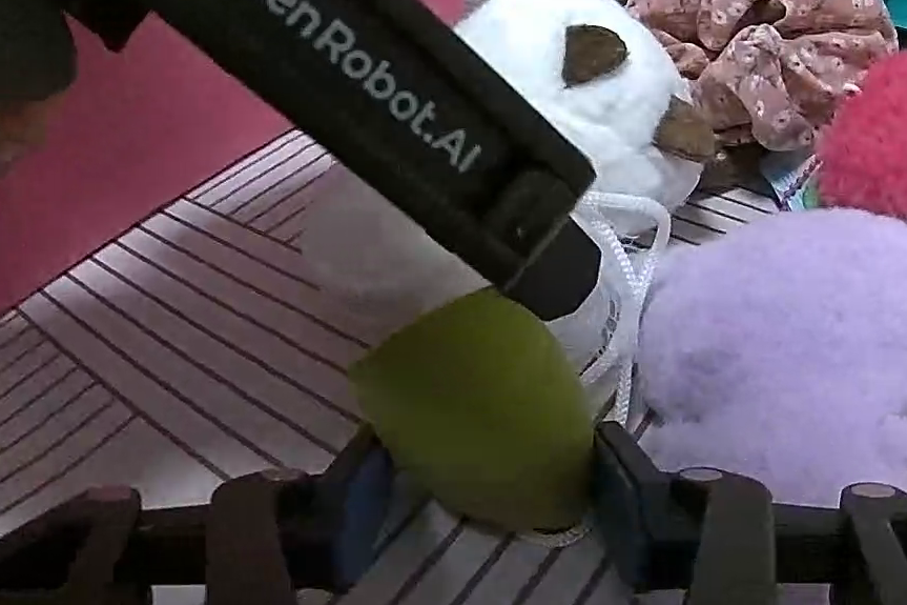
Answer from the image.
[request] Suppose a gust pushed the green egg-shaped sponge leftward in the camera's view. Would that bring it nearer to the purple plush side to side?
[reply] No
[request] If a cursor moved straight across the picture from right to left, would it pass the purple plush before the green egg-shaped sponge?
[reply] Yes
